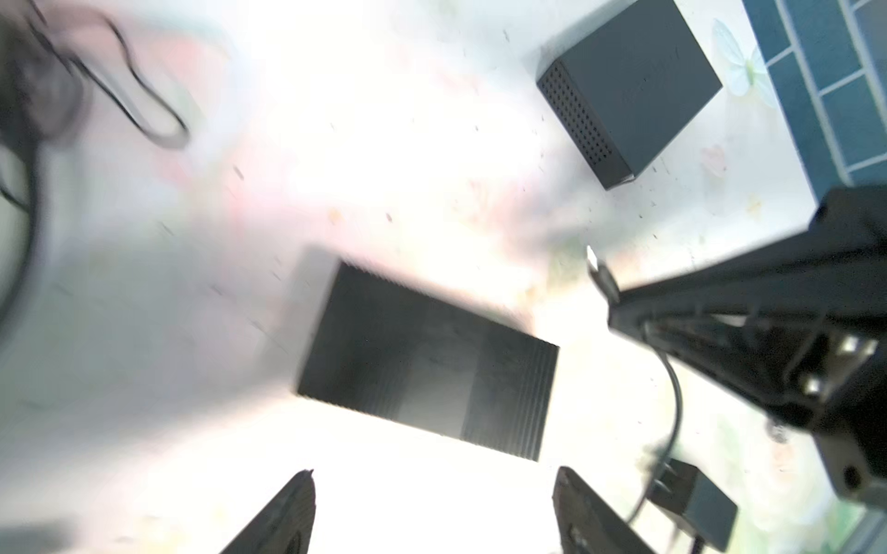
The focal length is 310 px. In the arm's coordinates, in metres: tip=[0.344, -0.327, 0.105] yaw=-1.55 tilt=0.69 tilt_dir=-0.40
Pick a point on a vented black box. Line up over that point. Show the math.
Vented black box: at (629, 85)
Going straight down, the gripper lands at: (377, 421)
Gap right in the picture ≈ 0.188 m
Gap up in the picture ≈ 0.231 m
Picture right, in the arm's axes = (cos(yaw), sin(yaw)) = (cos(-1.55), sin(-1.55)) = (0.021, -1.000)
Picture up, in the arm's axes = (-sin(yaw), cos(yaw)) = (1.000, 0.021)
Move = gap right · picture right + gap up · picture up = 0.188 · (0.021, -1.000) + 0.231 · (1.000, 0.021) = (0.235, -0.183) m
Target = tip + move = (0.344, -0.327) + (0.235, -0.183) = (0.579, -0.510) m
Distance to move = √(0.235² + (-0.183)²) = 0.298 m
Lined up to begin with (within 0.02 m)? 0.298 ≥ 0.02, so no
